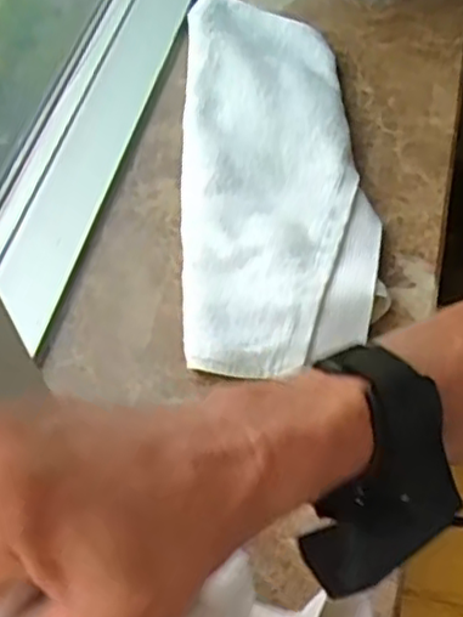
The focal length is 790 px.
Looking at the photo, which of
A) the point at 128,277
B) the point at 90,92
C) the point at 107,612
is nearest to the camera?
the point at 107,612

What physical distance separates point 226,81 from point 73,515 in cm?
48.3

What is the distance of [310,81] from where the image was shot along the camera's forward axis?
26.76 inches

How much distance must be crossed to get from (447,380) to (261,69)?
42.5cm

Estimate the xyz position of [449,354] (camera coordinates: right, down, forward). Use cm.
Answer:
(9.2, 1.9, 32.9)

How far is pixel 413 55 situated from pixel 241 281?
32.4 cm

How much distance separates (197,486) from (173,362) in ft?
1.077

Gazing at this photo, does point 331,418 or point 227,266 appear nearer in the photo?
point 331,418

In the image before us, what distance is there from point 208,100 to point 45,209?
161 millimetres

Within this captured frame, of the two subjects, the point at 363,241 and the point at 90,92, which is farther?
the point at 90,92

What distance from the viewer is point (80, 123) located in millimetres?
681

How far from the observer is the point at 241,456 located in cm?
27.1

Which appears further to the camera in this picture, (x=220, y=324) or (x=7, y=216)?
(x=7, y=216)

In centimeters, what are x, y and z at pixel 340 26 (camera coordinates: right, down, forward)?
(10.5, -27.2, 74.9)

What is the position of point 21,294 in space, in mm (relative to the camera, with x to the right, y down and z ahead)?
(-159, -11, 609)

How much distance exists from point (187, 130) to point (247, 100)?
0.182 feet

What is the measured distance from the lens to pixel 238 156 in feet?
2.065

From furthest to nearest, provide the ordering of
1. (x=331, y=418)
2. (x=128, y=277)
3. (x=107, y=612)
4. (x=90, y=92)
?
1. (x=90, y=92)
2. (x=128, y=277)
3. (x=331, y=418)
4. (x=107, y=612)

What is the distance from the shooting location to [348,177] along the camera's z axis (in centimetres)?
62.8

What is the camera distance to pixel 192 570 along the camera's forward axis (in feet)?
0.833

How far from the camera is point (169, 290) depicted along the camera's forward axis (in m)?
0.615

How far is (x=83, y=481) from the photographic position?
0.248 metres

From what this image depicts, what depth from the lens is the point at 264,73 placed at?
66.7cm
